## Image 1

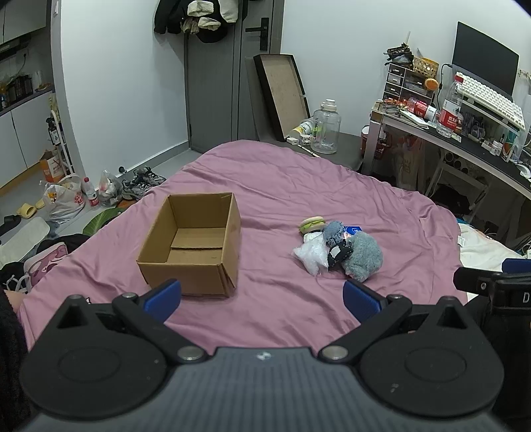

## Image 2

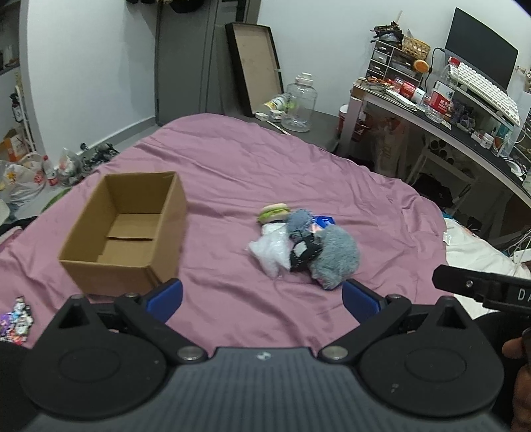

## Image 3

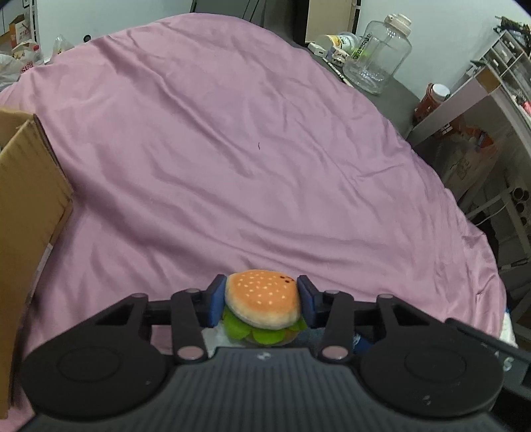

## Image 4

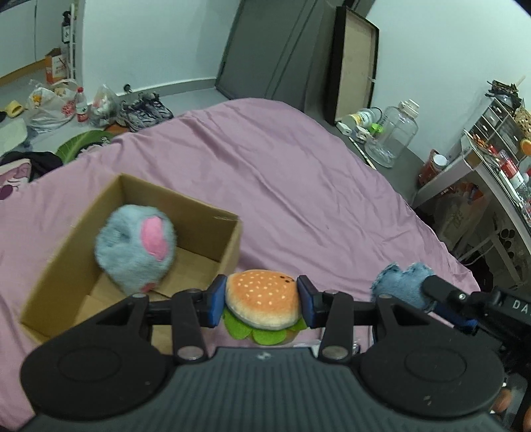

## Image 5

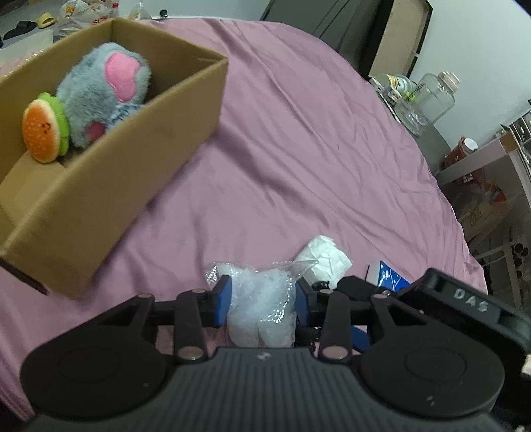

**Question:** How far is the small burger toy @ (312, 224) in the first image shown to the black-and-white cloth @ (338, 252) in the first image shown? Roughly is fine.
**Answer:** 3 inches

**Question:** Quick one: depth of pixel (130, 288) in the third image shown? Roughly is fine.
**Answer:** 6 inches

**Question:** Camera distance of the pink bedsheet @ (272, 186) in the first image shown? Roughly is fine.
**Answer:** 27 inches

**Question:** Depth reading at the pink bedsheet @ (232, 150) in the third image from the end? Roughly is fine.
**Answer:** 9 inches

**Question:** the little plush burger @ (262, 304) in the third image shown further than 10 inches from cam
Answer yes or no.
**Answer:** no

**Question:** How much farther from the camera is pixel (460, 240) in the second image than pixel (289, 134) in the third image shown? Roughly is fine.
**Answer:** 10 inches

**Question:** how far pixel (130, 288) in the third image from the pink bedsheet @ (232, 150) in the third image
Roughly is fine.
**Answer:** 6 inches

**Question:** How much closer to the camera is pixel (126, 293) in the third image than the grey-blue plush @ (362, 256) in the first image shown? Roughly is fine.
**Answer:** 11 inches

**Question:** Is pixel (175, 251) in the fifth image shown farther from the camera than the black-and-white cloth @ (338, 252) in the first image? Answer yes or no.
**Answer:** no

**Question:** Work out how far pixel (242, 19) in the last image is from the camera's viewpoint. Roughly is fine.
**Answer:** 45 inches

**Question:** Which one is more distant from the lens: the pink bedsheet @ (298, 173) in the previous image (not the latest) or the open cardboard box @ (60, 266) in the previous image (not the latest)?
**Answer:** the pink bedsheet

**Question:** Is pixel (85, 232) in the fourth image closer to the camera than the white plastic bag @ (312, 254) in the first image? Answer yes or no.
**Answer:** yes

